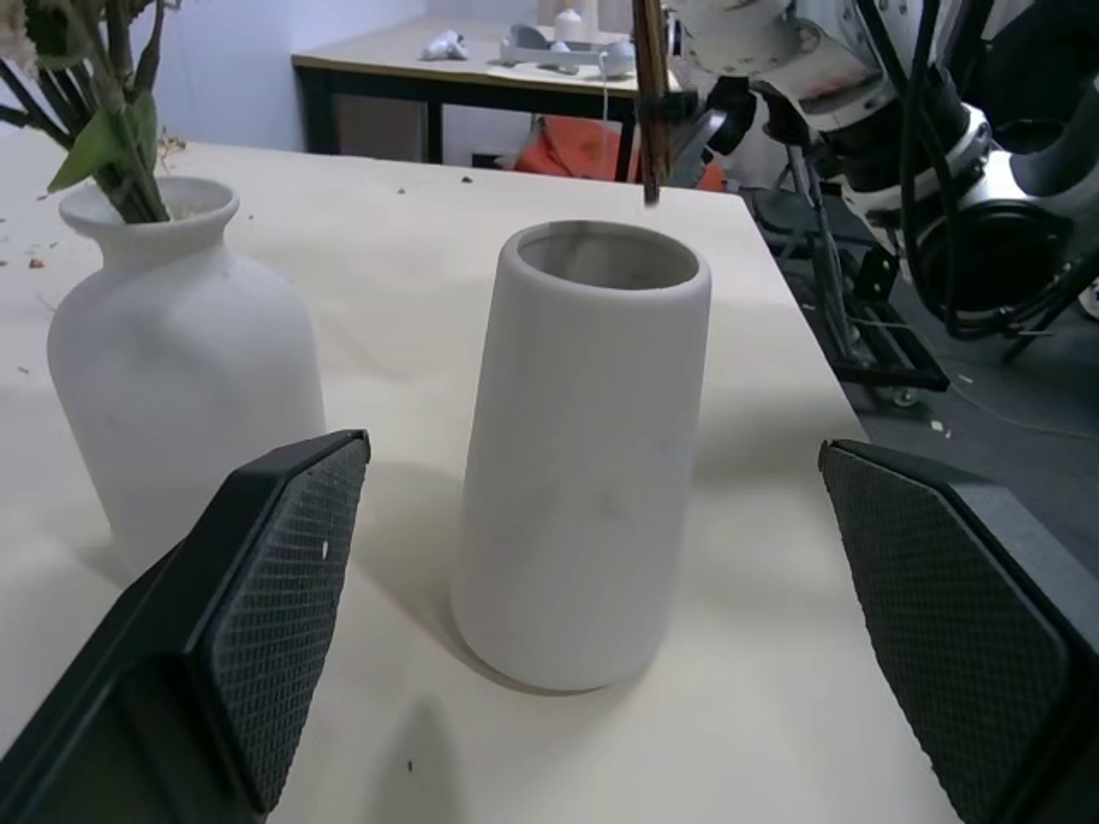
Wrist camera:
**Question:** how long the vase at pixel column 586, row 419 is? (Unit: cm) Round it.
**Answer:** ~15 centimetres

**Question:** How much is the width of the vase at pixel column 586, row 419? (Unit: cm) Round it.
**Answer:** ~7 centimetres

